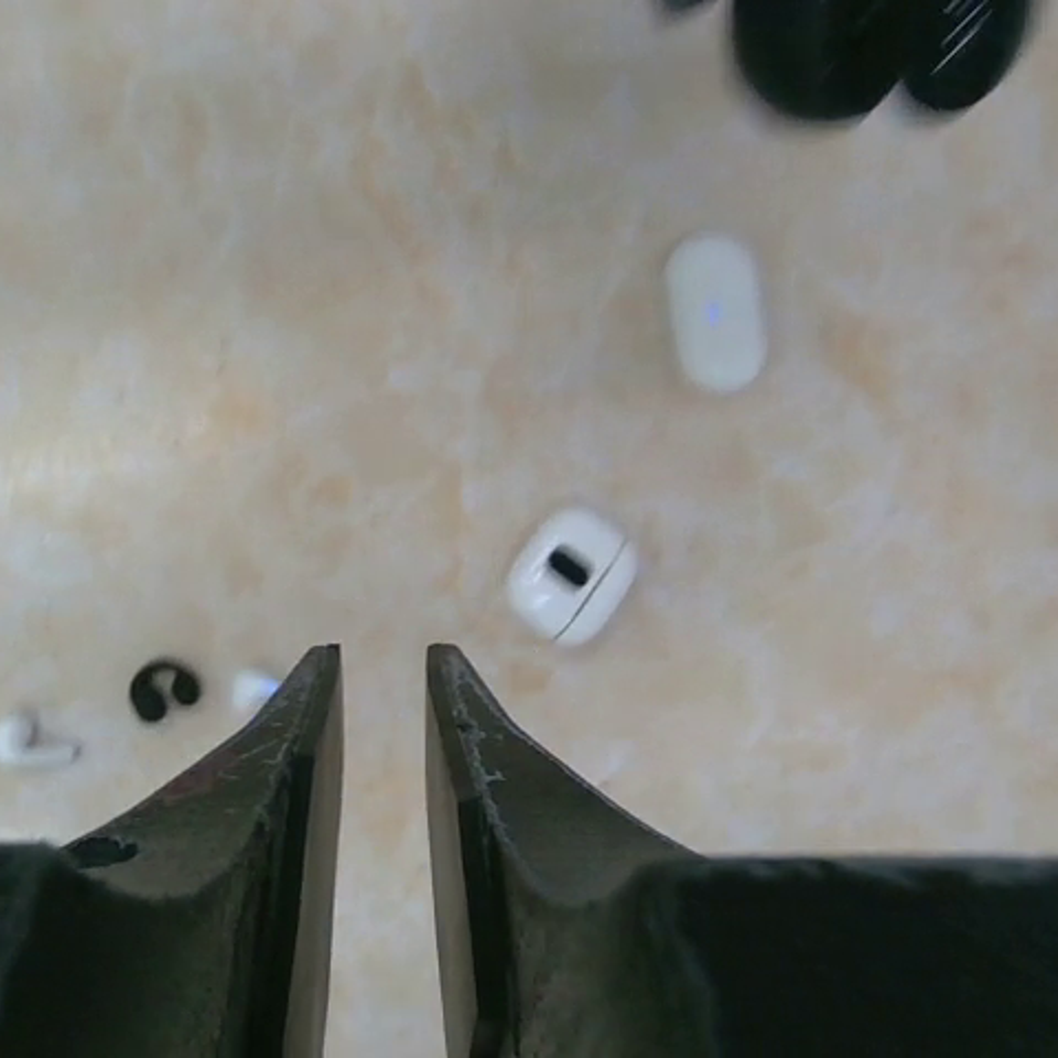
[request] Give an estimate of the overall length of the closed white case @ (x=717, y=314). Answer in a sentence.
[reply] It measures roughly 66 mm.
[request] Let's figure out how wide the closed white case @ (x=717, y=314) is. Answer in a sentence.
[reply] It's about 40 mm across.
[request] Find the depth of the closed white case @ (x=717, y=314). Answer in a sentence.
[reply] It's about 391 mm away.
